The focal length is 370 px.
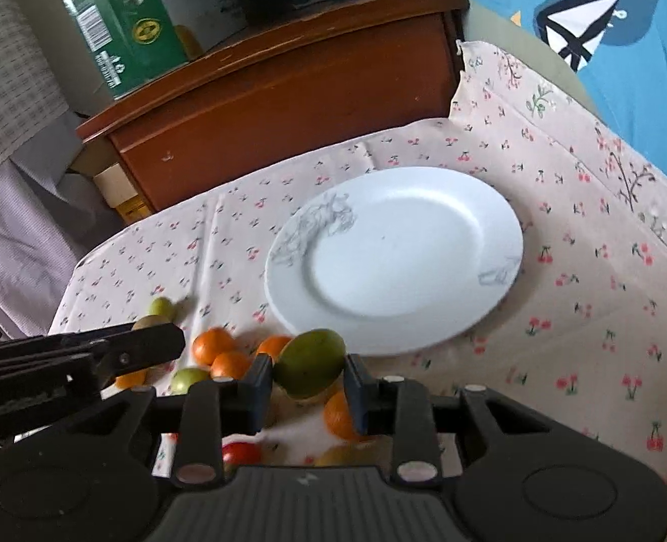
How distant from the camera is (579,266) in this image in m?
0.236

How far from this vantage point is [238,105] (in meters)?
0.404

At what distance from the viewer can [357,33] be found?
358 mm

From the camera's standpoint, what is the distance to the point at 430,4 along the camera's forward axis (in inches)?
12.86

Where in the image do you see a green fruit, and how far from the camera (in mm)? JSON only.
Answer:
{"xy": [309, 361], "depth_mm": 138}

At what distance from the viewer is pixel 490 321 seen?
0.764 ft

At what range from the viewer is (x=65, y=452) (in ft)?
0.165

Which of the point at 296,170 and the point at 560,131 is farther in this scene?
the point at 296,170

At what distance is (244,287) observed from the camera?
1.079 ft

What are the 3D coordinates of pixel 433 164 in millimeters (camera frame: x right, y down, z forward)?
(106, -111, 377)

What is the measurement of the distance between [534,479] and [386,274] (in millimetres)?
238

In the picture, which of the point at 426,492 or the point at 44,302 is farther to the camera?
the point at 44,302

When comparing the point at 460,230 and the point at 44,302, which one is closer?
the point at 460,230

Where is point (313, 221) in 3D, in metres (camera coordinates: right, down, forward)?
(-0.018, -0.046, 0.347)

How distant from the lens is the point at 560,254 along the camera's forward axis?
25.0cm

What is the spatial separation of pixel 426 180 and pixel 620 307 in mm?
209

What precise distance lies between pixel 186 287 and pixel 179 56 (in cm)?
25.5

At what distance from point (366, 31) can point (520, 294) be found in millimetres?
318
